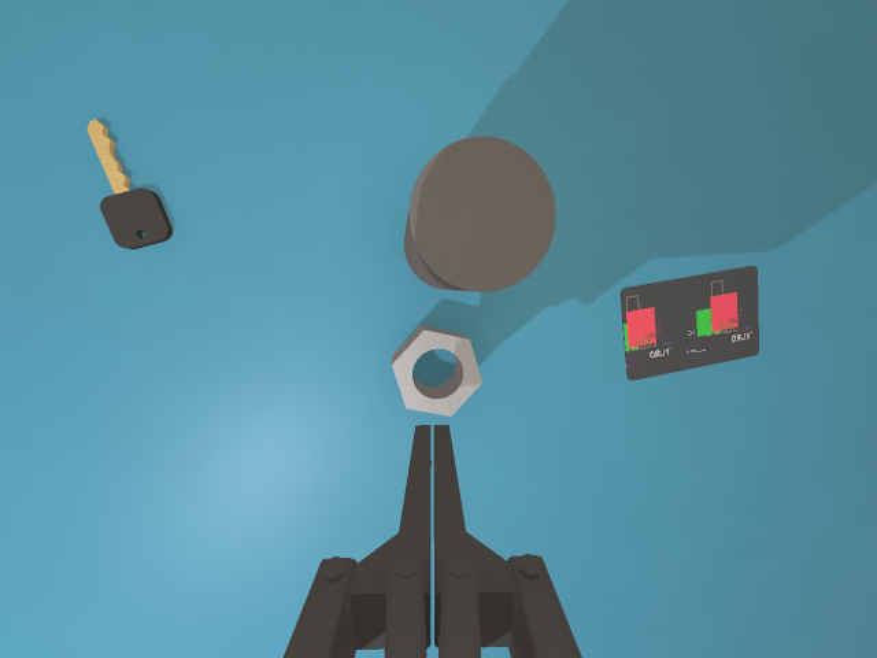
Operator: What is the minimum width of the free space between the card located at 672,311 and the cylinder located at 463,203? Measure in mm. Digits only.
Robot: 78
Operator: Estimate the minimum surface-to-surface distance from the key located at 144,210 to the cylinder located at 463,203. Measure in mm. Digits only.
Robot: 106
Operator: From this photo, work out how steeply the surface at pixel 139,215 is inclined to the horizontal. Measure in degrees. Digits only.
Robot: 0
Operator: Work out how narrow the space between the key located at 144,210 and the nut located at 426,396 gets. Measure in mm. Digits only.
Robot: 116
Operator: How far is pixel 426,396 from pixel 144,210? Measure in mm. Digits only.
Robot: 152
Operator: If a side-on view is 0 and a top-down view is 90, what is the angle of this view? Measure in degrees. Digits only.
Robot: 80
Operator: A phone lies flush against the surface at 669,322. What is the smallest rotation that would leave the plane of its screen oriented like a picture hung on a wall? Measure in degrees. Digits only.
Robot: 90
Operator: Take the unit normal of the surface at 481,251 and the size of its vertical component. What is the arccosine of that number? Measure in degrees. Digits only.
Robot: 0
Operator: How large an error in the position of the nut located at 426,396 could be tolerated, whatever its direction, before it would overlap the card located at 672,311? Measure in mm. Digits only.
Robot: 89
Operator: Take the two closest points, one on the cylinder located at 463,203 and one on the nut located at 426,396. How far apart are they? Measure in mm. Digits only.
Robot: 20
